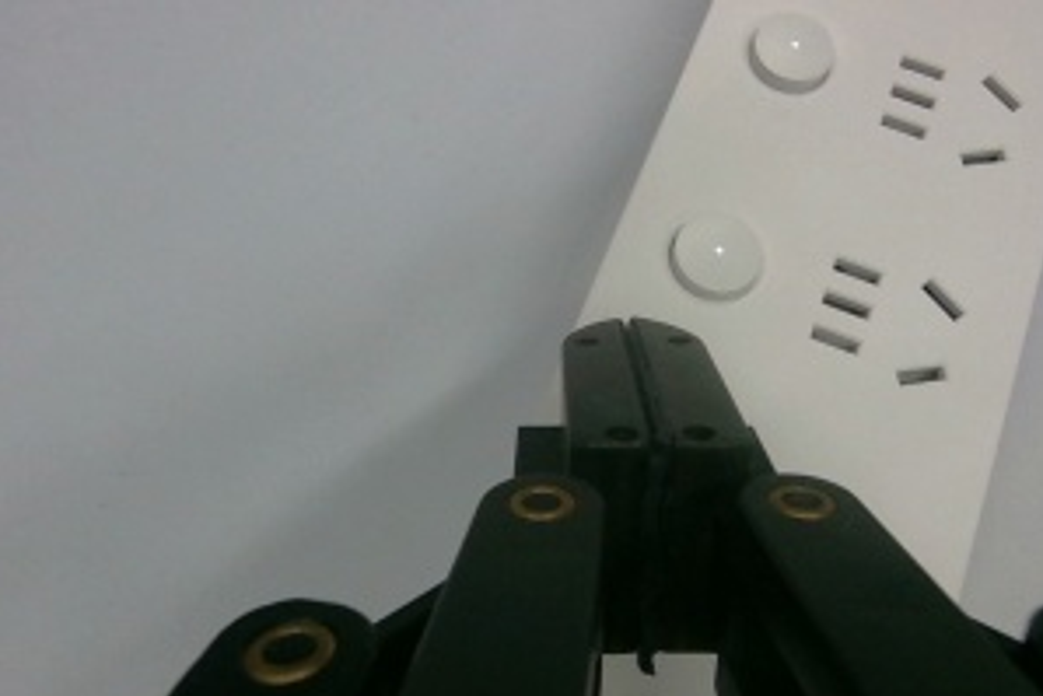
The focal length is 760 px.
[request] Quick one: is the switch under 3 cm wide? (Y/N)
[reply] Y.
